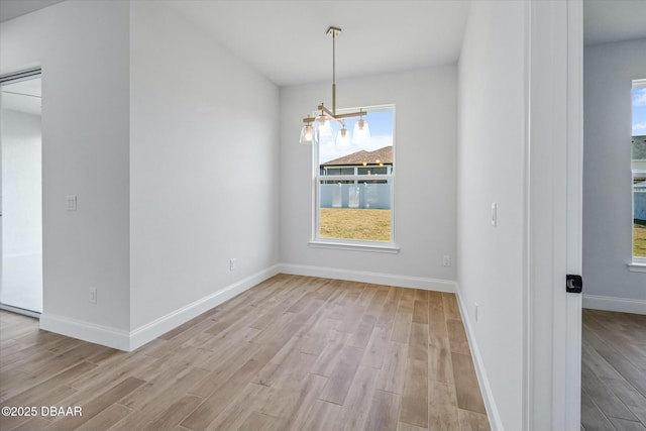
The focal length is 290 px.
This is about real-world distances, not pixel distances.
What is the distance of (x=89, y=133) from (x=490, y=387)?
3.31m

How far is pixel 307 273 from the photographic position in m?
4.25

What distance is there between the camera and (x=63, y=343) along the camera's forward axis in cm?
229

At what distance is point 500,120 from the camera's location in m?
1.45

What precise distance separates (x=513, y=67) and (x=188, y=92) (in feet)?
8.50

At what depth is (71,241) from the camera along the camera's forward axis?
2.40m

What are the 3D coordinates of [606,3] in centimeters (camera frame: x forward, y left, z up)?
(236, -232, 174)

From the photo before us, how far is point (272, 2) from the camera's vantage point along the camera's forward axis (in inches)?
95.3

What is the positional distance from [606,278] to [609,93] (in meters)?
1.88

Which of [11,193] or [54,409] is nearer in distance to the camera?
[54,409]

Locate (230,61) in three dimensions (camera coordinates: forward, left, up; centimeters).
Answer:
(326, 105, 175)

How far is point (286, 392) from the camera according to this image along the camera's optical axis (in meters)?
1.76

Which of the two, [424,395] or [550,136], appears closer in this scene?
[550,136]

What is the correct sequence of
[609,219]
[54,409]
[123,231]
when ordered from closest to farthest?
1. [54,409]
2. [123,231]
3. [609,219]

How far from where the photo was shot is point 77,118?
92.7 inches

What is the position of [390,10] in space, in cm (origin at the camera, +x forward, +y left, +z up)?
(252, -59, 180)

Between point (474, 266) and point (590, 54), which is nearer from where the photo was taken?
point (474, 266)

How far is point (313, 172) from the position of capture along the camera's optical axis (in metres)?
4.23

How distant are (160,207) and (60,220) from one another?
87cm

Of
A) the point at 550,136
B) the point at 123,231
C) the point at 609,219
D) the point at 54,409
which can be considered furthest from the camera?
the point at 609,219

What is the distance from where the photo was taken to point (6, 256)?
3.31 metres

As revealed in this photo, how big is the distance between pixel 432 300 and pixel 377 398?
186 centimetres

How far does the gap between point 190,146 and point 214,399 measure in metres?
2.12
